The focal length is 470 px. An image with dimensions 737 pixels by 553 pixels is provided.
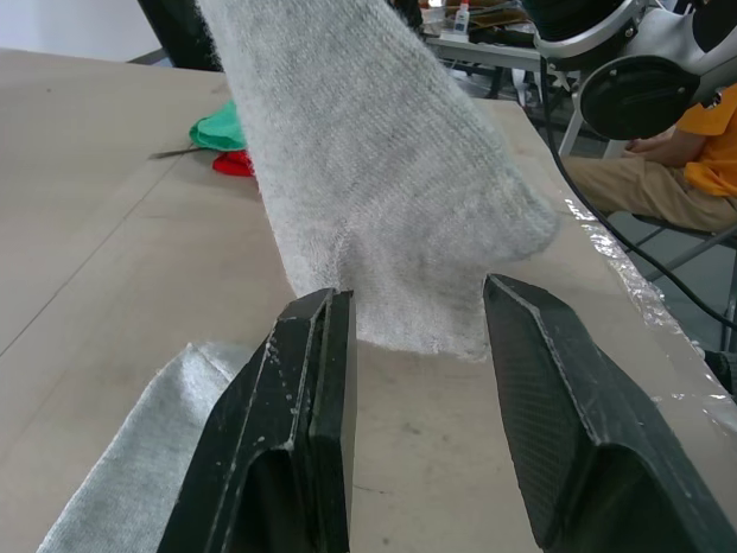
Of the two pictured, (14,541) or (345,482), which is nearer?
(345,482)

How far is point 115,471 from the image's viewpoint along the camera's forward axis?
0.193 metres

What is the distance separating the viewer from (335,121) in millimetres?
100

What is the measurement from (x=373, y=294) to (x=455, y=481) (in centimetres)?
12.1

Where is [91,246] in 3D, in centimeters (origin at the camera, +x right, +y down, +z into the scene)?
(-19.9, -2.2, 33.5)

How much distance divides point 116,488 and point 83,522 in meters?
0.015

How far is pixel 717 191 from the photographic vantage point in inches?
43.23

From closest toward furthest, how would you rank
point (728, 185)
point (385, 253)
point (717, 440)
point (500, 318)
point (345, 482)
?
point (345, 482) < point (500, 318) < point (385, 253) < point (717, 440) < point (728, 185)

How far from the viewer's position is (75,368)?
0.240 meters

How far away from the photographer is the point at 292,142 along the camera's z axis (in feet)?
0.362

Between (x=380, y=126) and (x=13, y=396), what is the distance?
0.765ft

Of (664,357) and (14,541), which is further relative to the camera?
(664,357)

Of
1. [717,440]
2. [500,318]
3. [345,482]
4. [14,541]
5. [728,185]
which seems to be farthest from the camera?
[728,185]

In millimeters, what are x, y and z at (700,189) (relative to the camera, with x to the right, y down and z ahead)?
(812, -213, 1125)

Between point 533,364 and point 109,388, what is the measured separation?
8.84 inches

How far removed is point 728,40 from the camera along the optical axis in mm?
252

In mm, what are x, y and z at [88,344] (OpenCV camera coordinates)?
(-153, 37, 254)

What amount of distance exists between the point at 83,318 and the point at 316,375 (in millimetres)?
260

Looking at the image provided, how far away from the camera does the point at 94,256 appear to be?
1.067 ft

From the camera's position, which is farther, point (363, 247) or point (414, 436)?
point (414, 436)

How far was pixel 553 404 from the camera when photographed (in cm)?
6.3

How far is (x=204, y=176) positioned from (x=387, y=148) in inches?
14.87

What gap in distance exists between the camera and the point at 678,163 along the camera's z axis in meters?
1.171
